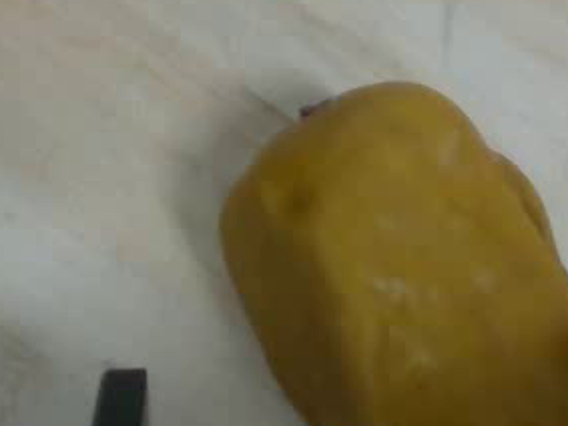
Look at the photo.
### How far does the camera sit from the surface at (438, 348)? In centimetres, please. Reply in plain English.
I'd say 21.1 centimeters.

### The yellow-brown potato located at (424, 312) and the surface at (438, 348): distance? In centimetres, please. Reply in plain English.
About 0.7 centimeters.

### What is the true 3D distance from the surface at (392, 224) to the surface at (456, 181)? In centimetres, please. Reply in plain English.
Around 1.5 centimeters.

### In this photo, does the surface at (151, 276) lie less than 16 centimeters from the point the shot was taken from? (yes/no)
no

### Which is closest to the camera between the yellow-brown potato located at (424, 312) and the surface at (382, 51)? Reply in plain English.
The yellow-brown potato located at (424, 312) is closest.

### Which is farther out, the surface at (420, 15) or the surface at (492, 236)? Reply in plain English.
It's the surface at (420, 15).

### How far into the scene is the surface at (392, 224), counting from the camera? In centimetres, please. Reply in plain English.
Around 21.3 centimeters.

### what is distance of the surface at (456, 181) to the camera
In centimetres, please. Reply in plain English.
Close to 21.9 centimeters.

